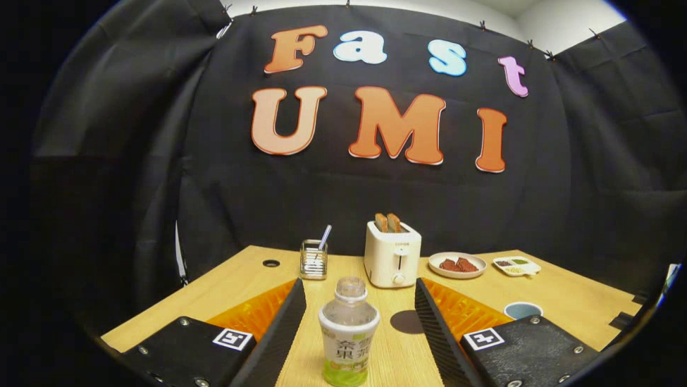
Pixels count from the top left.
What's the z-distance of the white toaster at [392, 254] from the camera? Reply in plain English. It's 50.3 centimeters away.
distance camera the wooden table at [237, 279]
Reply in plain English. 50.0 centimeters, roughly.
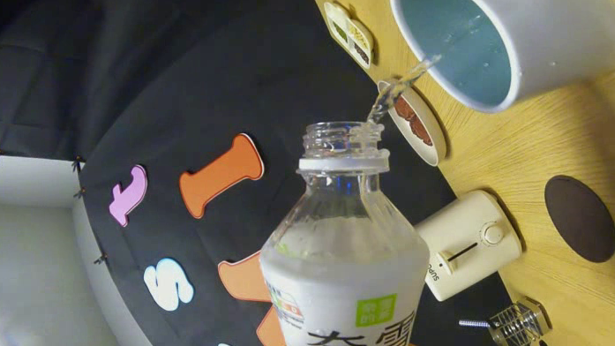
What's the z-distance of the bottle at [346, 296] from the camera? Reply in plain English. It's 7.3 centimeters away.
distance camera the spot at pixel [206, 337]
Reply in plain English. 79.0 centimeters, roughly.
